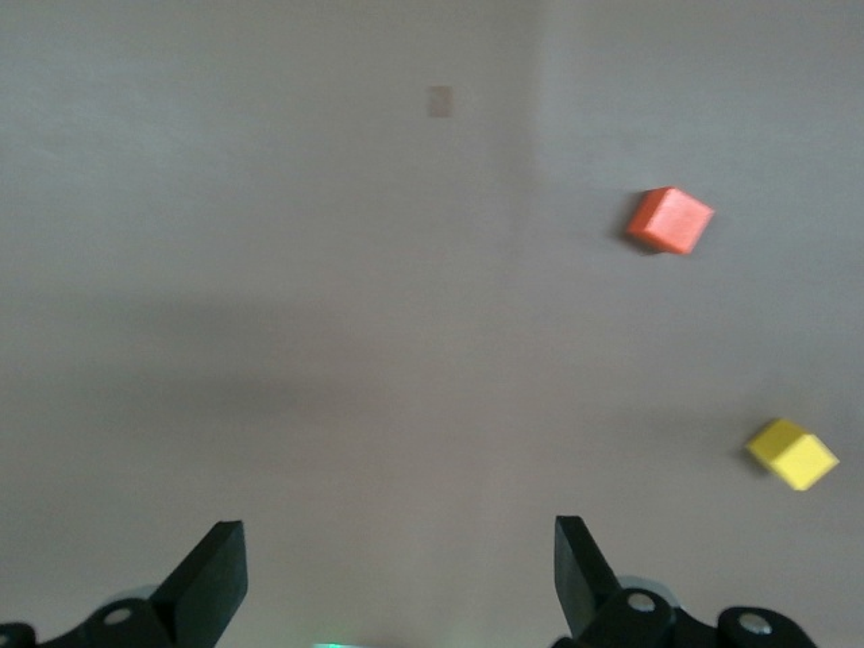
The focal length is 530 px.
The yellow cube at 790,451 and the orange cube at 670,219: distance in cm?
28.6 cm
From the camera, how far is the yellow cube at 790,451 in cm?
55.4 cm
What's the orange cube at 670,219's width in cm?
6.5 cm
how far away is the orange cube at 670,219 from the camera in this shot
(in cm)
50.3 cm
